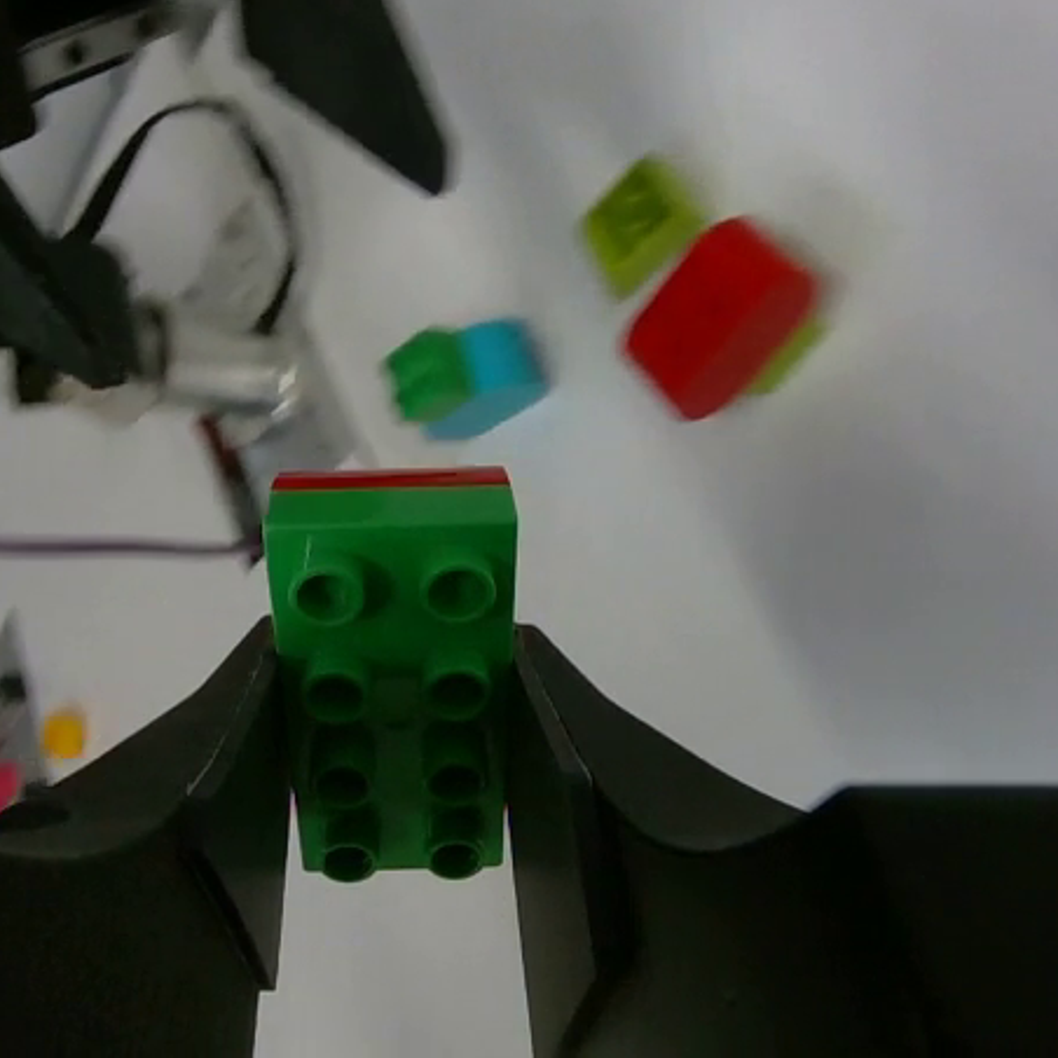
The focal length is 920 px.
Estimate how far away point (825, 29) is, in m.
0.320
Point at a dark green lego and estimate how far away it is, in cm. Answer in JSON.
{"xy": [392, 576], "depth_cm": 11.5}
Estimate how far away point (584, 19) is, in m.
0.399
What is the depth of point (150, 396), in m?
0.497
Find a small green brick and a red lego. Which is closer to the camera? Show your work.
Small green brick: at (647, 221), depth ≈ 35.2 cm
Red lego: at (736, 298), depth ≈ 28.6 cm
Compare the depths: 28.6 < 35.2
Closer: red lego
